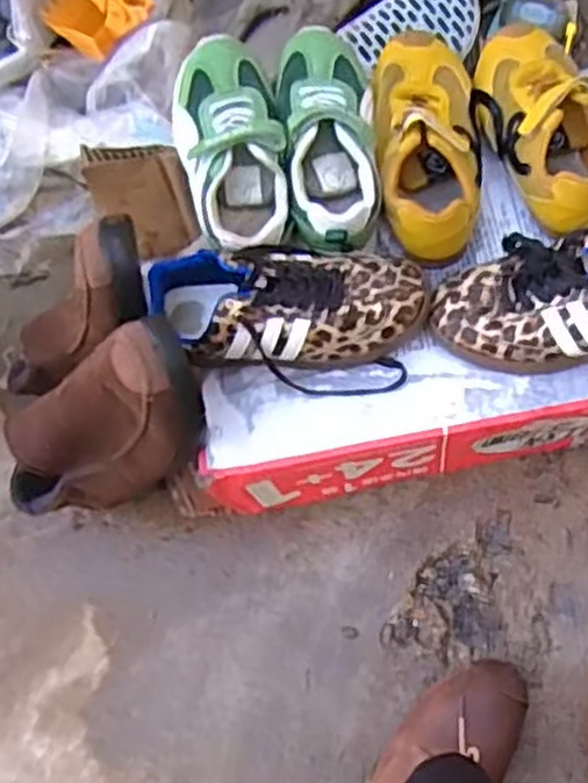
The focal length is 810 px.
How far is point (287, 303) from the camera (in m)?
0.601
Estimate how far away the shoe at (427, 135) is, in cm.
68.9
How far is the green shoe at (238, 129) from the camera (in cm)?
65.9
